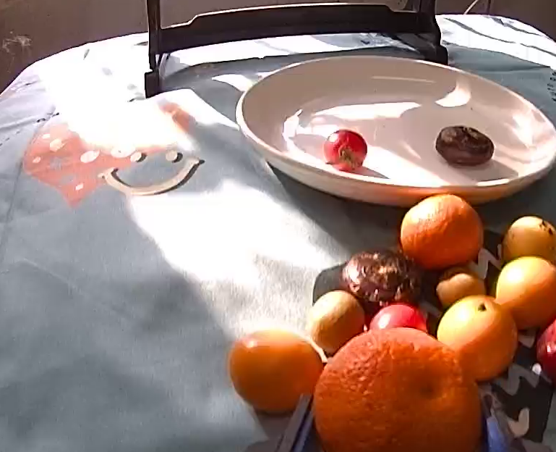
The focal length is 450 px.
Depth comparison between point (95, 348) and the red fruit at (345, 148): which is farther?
the red fruit at (345, 148)
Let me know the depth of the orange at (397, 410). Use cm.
about 8.9 cm
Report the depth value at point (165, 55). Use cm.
about 53.2 cm
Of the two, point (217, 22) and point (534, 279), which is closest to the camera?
point (534, 279)
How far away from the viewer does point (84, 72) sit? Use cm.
about 54.9 cm
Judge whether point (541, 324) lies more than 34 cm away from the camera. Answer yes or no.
no
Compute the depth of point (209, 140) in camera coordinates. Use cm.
about 36.3 cm
